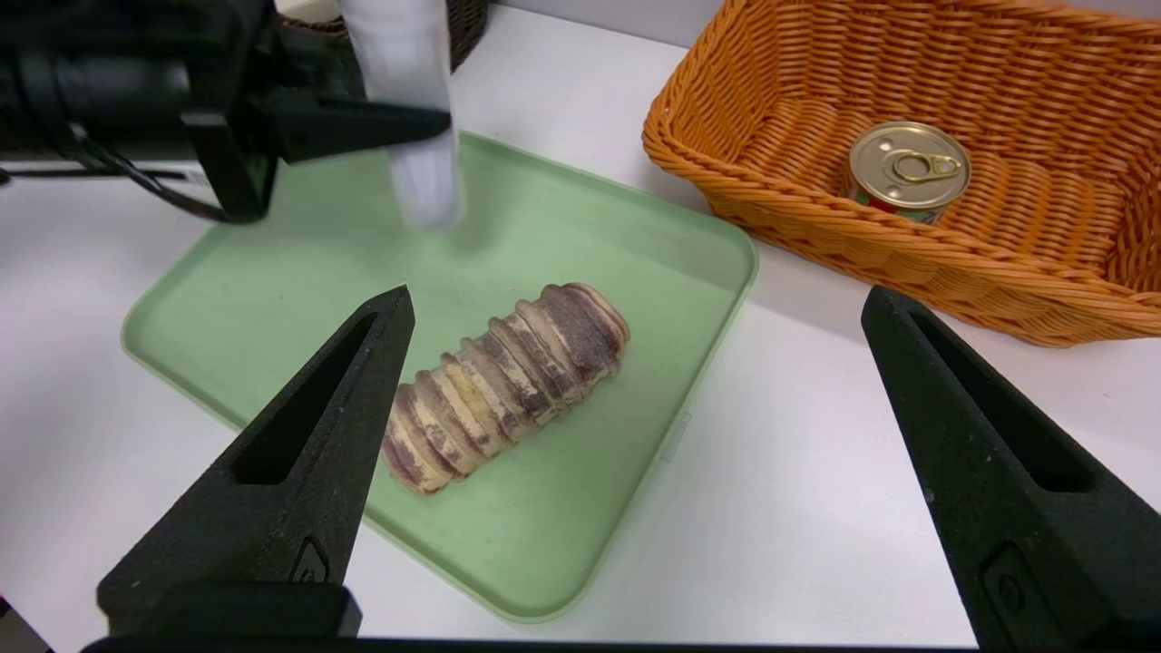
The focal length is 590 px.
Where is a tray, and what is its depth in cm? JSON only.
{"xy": [273, 300], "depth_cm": 41.7}
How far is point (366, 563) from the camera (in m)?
0.32
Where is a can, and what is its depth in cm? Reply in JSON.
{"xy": [907, 171], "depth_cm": 34.1}
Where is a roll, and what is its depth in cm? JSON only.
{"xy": [508, 385], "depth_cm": 31.4}
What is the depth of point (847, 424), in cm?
32.2
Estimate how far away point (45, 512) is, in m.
0.36
